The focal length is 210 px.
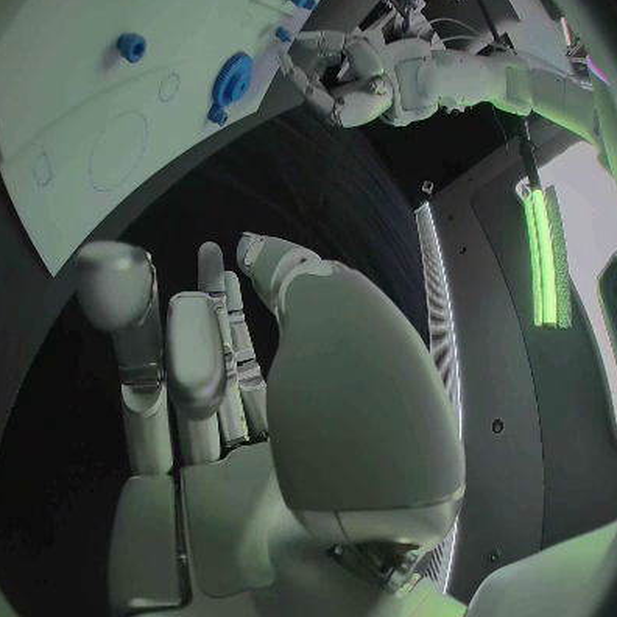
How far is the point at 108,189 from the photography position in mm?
125

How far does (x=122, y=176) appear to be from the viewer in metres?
0.135

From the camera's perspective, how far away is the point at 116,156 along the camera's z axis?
0.114 m

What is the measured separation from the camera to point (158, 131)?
0.147 meters

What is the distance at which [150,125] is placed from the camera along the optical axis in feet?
0.434

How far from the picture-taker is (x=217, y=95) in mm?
179

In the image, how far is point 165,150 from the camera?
0.175 metres

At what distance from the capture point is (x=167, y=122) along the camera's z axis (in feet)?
0.493

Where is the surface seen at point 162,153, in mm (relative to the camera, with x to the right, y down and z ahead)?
(-157, -141, 174)

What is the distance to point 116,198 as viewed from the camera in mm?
140
